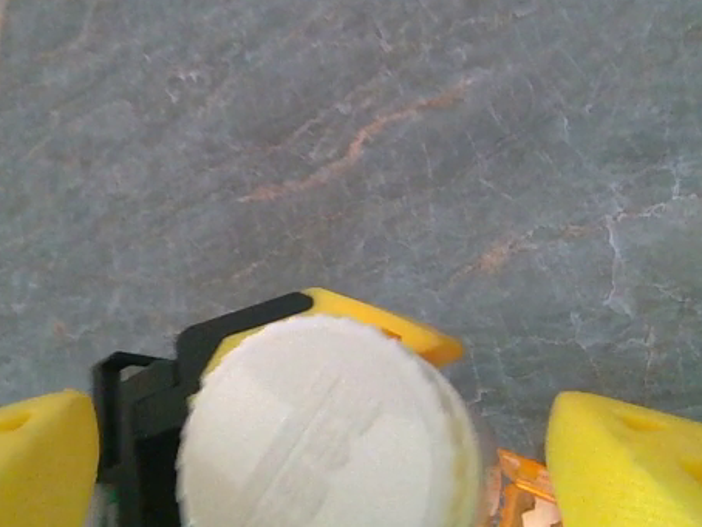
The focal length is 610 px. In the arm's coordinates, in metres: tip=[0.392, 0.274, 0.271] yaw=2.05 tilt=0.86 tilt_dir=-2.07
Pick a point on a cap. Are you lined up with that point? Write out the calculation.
Cap: pixel (322, 455)
Going straight down, the gripper lands at: (322, 421)
Gap right in the image ≈ 0.005 m
Gap up in the image ≈ -0.003 m
Image right, in the arm's axes = (cos(yaw), sin(yaw)) = (cos(2.05), sin(2.05)) = (-0.461, 0.887)
Image up, in the arm's axes = (-sin(yaw), cos(yaw)) = (-0.887, -0.461)
Move = gap right × image right + gap up × image up = 0.005 × (-0.461, 0.887) + (-0.003) × (-0.887, -0.461) = (0.000, 0.006) m
Goal = tip + move = (0.392, 0.274) + (0.000, 0.006) = (0.392, 0.280) m
Length of the move = √(0.000² + 0.006²) = 0.006 m
Lined up (within 0.02 m)? 0.006 < 0.02, so yes
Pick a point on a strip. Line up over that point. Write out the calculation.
Strip: pixel (523, 509)
Going straight down, the gripper lands at: (322, 421)
Gap right in the image ≈ -0.038 m, after correcting for the viewing angle (in raw pixels, the point is right of the landing spot)
Gap up in the image ≈ -0.071 m
Image right, in the arm's axes = (cos(yaw), sin(yaw)) = (cos(2.05), sin(2.05)) = (-0.461, 0.887)
Image up, in the arm's axes = (-sin(yaw), cos(yaw)) = (-0.887, -0.461)
Move = gap right × image right + gap up × image up = -0.038 × (-0.461, 0.887) + (-0.071) × (-0.887, -0.461) = (0.080, -0.001) m
Goal = tip + move = (0.392, 0.274) + (0.080, -0.001) = (0.472, 0.273) m
Length of the move = √(0.080² + (-0.001)²) = 0.080 m
Lined up already (within 0.02 m)? 0.080 ≥ 0.02, so no
